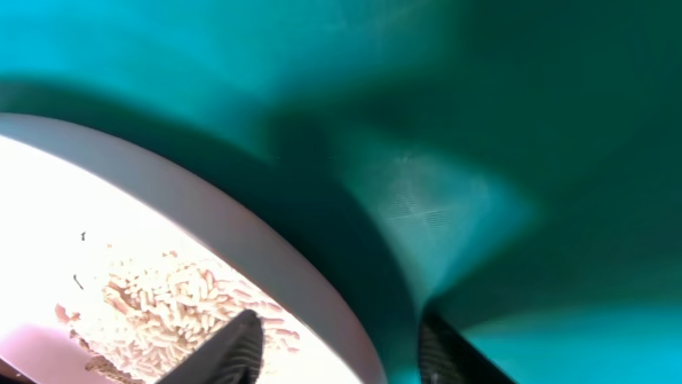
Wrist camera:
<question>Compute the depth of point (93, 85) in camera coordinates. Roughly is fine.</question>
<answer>Approx. 8 cm</answer>
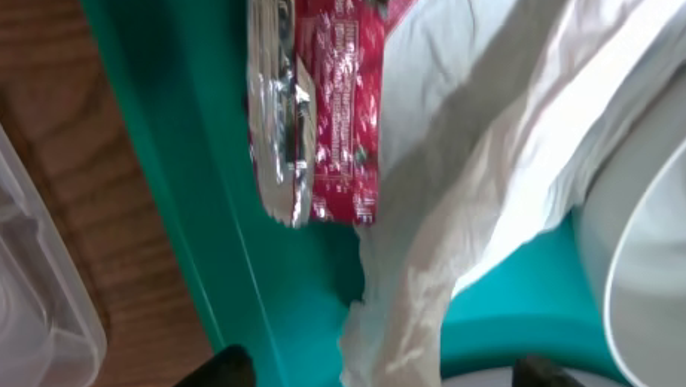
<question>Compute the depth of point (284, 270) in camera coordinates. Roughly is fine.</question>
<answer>Approx. 17 cm</answer>
